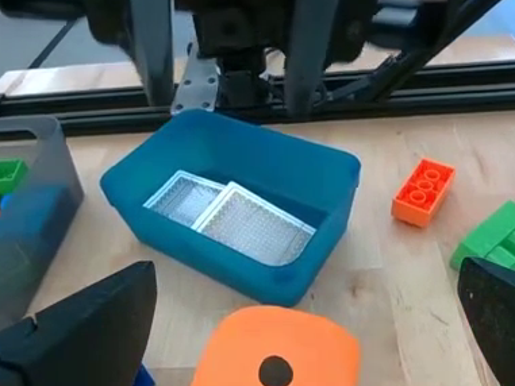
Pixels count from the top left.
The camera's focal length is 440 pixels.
To back away from the blue block at (148, 383), should the gripper move toward the left or right side of the image?
Answer: right
If the blue block at (148, 383) were removed, would the number of items to the right of the gripper, from the camera's view, go down?
Answer: no
